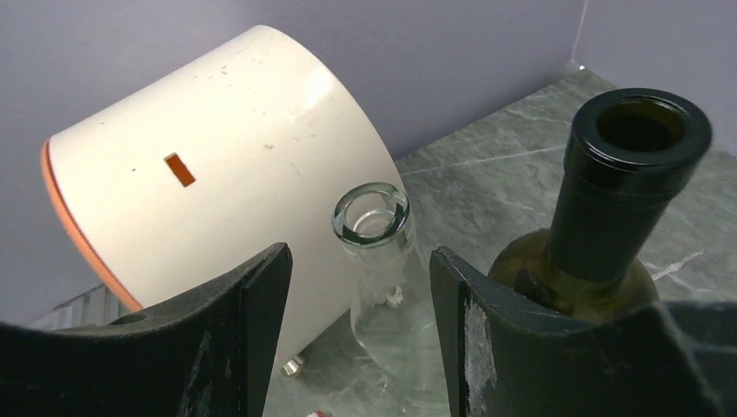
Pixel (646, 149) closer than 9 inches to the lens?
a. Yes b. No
a.
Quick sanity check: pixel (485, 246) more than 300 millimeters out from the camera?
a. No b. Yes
b.
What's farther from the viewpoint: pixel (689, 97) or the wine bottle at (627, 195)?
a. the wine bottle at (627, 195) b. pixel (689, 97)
b.
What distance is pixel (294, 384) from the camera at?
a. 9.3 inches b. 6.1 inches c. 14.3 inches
c.
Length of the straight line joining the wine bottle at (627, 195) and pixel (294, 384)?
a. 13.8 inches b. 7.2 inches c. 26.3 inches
a.
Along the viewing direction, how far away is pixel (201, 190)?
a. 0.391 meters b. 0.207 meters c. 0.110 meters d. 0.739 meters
b.
